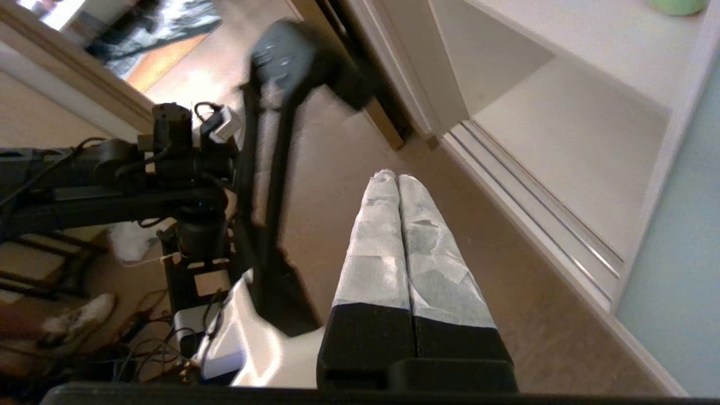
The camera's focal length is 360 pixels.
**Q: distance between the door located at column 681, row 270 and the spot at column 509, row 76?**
approximately 800 mm

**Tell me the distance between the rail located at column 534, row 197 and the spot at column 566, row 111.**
approximately 262 mm

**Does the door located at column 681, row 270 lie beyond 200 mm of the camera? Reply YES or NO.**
YES

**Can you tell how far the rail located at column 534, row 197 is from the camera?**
approximately 893 mm

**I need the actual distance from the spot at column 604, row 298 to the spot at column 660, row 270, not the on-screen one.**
approximately 418 mm

